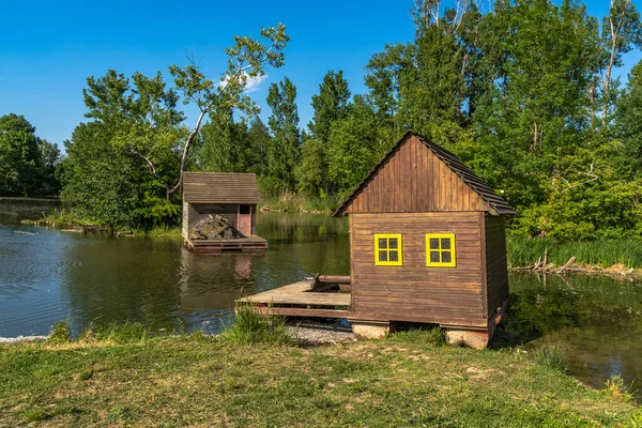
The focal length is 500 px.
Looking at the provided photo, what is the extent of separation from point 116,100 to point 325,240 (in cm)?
2905

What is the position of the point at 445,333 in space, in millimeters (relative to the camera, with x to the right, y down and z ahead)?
(3318, 3176, 13422)

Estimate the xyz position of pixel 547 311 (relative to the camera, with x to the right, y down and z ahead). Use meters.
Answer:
(8.37, 3.62, 18.64)

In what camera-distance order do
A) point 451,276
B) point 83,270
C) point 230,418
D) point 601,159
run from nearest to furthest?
point 230,418
point 451,276
point 83,270
point 601,159

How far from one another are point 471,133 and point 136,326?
3771 centimetres

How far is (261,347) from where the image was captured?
1201 centimetres

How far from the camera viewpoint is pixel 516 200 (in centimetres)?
3203

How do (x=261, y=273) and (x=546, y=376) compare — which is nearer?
(x=546, y=376)

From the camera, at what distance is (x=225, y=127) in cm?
7762

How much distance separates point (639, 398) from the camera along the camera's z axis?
10328mm

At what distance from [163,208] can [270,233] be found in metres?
9.57

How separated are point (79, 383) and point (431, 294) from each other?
8540mm

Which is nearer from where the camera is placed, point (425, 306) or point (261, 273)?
point (425, 306)

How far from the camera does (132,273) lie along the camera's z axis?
967 inches

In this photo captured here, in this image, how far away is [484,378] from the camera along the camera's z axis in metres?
9.85

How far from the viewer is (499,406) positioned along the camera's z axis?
7.88m

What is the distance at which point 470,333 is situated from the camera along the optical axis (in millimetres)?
13156

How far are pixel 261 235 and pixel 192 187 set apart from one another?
8.99m

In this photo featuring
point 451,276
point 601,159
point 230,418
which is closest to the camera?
point 230,418

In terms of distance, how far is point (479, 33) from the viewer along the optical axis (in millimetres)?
63781

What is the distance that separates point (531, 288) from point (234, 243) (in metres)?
19.2

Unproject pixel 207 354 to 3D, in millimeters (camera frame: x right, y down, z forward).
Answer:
(-2479, 3061, 10969)

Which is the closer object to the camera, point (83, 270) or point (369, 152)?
point (83, 270)
